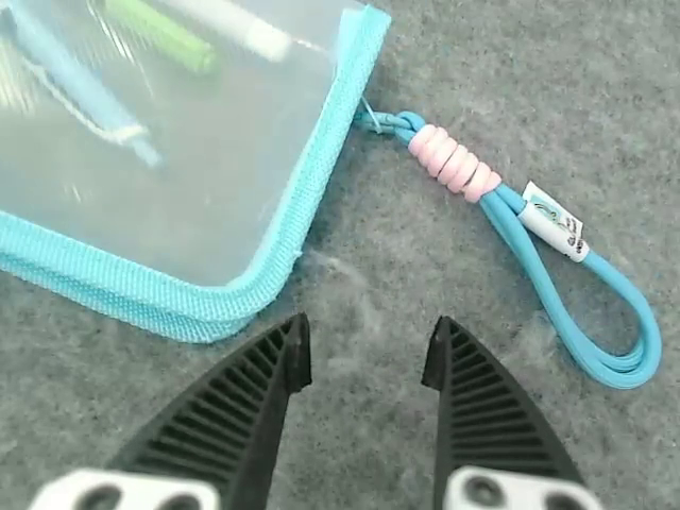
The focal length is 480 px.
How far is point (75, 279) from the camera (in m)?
0.142
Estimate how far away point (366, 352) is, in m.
0.160
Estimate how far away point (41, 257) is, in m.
0.138
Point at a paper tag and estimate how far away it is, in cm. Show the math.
Position in the image: (544, 217)
Edges: (527, 203), (588, 250)
Span in pixels = sqrt((588 - 527)^2 + (250 - 203)^2) = 77 px
True span: about 2.9 cm
Distance from the camera = focal length * true span / span in pixels = 480 * 2.9 / 77 = 18.1 cm
